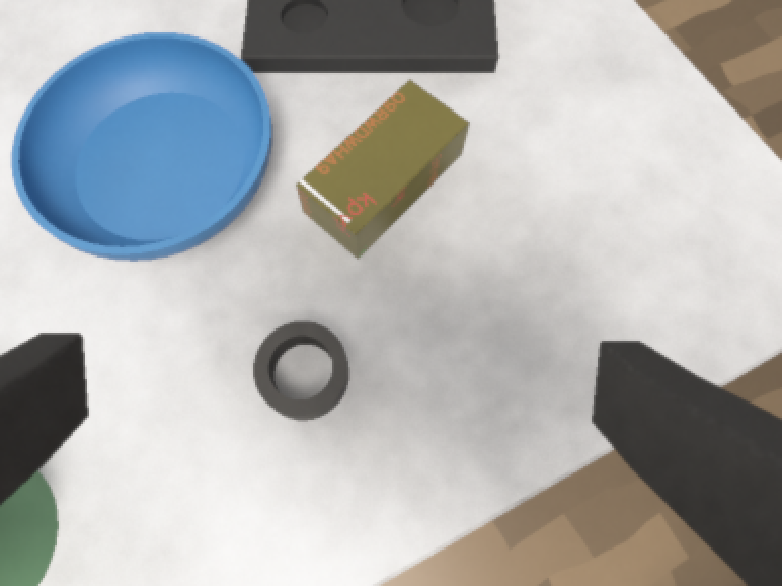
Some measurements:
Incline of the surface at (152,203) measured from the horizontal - 0 degrees
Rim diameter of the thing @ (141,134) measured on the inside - 13.5 cm
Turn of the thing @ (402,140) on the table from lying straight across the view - 48 degrees
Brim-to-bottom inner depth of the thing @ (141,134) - 3.1 cm
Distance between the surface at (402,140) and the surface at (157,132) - 15.4 cm
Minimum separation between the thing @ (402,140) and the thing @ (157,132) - 2.0 cm
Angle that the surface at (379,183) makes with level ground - 0 degrees
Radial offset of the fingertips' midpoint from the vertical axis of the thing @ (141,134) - 20.3 cm
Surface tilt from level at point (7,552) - 90 degrees
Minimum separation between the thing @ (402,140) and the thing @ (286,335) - 4.7 cm
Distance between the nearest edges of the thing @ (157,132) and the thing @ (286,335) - 6.1 cm
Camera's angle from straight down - 18 degrees
